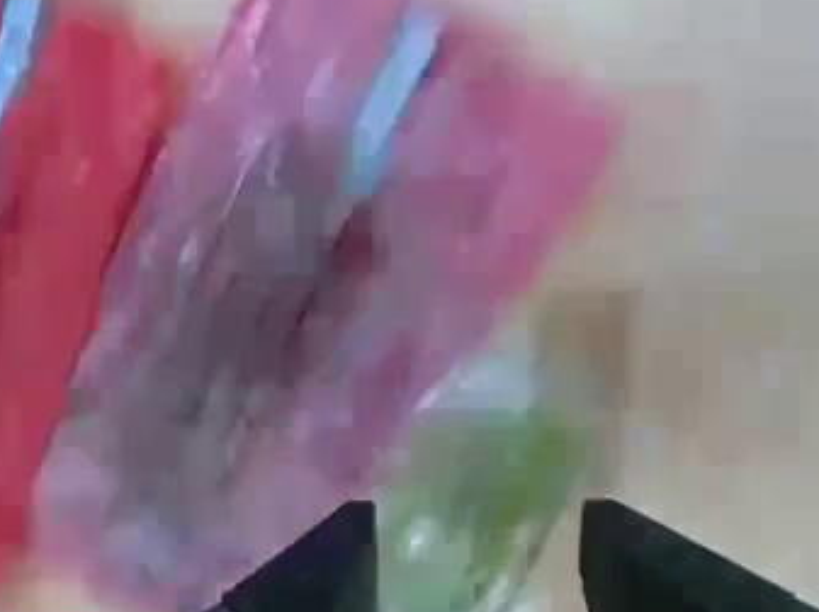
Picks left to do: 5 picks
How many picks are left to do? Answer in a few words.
5 picks
gripper-frame offset to the pink packet @ (317, 280)? Reply in plain English.
2.6 centimetres to the left, 3.2 centimetres up and 2.3 centimetres forward in the hand's frame.
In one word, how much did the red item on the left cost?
Unknown
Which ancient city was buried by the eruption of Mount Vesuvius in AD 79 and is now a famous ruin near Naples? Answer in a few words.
The city of Pompeii
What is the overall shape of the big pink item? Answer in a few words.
Roughly a long rectangle
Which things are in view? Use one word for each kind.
Packets, gripper
